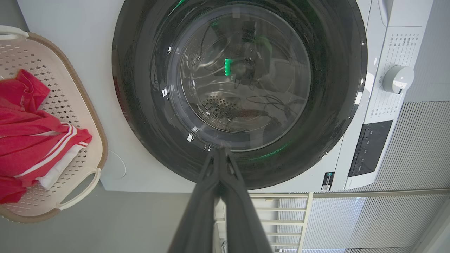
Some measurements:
the control dial located at column 399, row 77 width estimate: 4.6 cm
distant one of the control dial located at column 399, row 77, the basket located at column 71, row 100: the basket
